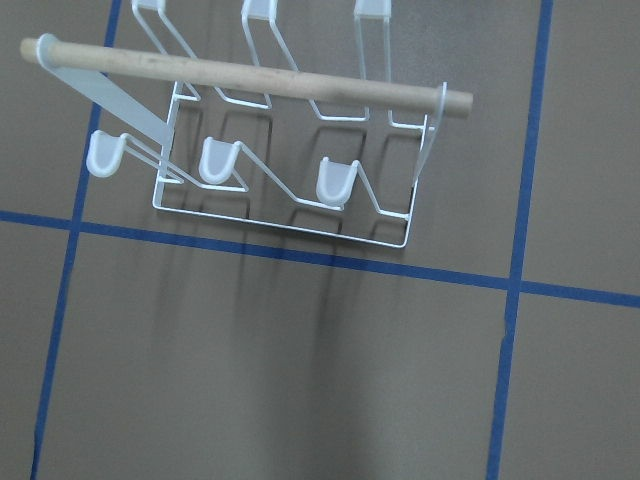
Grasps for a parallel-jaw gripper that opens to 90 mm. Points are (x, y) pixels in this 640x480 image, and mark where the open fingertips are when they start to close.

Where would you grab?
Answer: [[183, 129], [219, 47]]

